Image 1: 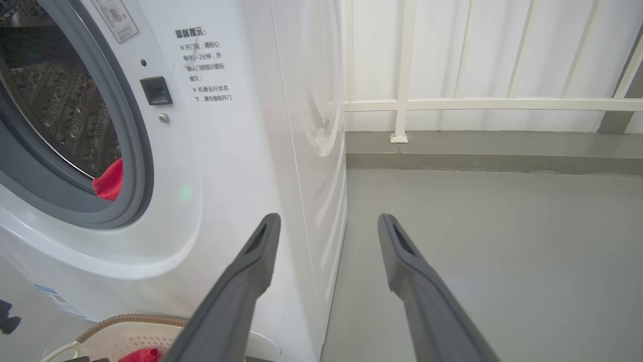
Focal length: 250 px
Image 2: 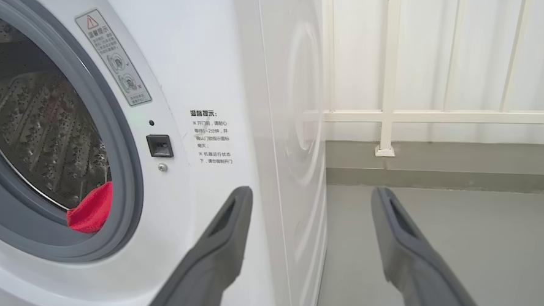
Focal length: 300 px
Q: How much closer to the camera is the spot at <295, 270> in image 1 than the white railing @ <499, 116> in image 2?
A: 0.745 m
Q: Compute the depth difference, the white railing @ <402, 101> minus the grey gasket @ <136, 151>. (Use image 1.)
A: 0.783 m
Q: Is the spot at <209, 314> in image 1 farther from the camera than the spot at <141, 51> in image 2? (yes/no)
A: no
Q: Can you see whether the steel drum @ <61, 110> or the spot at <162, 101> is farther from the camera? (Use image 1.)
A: the steel drum @ <61, 110>
